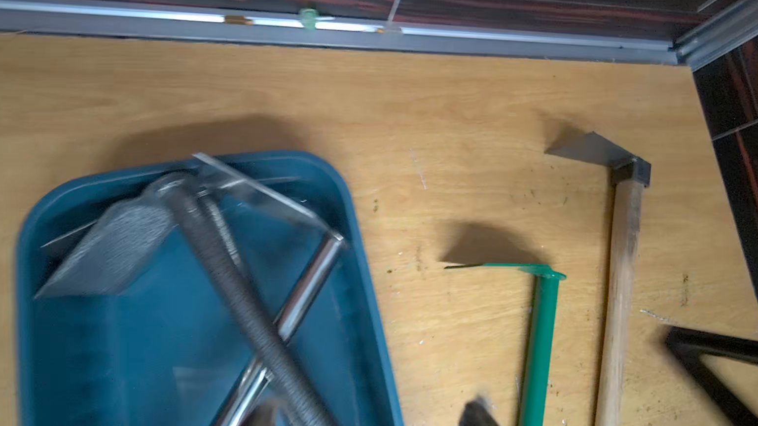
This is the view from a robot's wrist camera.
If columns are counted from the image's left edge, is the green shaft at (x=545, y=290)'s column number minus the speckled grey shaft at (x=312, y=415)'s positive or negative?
Positive

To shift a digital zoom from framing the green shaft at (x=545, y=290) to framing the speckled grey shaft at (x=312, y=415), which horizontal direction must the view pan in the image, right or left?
Left

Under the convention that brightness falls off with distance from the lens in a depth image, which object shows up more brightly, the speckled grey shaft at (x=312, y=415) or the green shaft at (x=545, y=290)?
The speckled grey shaft

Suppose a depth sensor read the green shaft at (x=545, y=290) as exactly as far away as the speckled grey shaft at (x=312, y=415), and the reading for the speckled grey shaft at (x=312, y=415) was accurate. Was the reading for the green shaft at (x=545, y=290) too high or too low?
Too low

